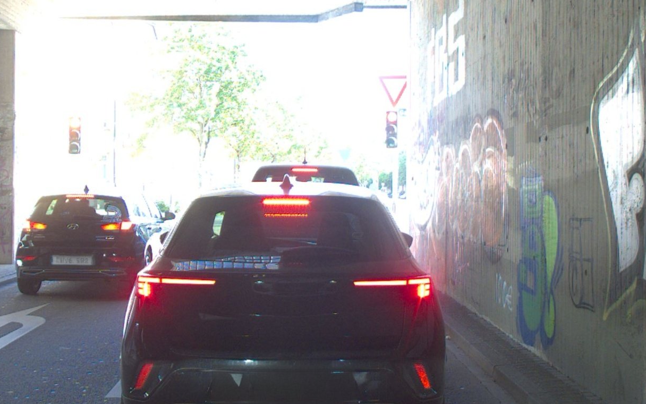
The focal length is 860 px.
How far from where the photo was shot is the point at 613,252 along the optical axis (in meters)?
5.92

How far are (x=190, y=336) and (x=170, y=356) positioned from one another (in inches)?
7.4

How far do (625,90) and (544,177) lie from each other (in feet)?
6.07

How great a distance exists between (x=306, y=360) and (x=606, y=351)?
2783mm

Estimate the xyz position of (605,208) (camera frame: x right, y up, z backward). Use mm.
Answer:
(2009, -46, -6083)

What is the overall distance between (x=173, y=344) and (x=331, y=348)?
0.79 metres

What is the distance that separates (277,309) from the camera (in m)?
4.34

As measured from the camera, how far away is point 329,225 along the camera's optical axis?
183 inches

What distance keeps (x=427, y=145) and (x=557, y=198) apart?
21.9ft

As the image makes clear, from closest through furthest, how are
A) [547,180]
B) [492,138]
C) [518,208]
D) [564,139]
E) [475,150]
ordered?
1. [564,139]
2. [547,180]
3. [518,208]
4. [492,138]
5. [475,150]

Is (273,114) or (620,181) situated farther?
(273,114)

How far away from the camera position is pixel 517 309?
8.40m

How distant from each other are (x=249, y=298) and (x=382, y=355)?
724 mm

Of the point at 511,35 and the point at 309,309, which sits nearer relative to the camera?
the point at 309,309

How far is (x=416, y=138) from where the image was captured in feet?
49.5

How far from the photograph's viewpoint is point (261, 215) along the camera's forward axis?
4.66 metres

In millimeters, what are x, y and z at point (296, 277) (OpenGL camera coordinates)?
(-132, -356, -4237)

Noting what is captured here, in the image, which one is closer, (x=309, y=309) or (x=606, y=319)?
(x=309, y=309)

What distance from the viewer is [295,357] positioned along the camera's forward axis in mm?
4280

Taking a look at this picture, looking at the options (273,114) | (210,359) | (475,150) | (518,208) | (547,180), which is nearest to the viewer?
(210,359)

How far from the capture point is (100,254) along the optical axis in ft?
37.9

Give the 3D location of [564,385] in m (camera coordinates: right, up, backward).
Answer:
(1.80, -1.30, -6.40)

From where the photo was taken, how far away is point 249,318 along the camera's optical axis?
168 inches
